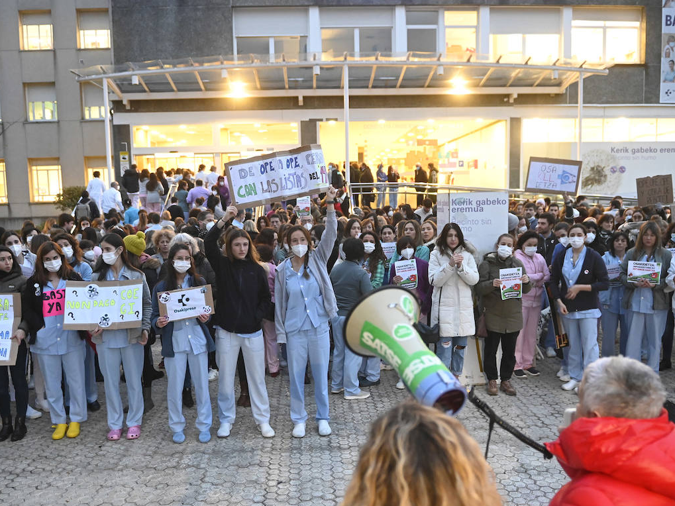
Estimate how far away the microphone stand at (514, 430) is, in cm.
262.5
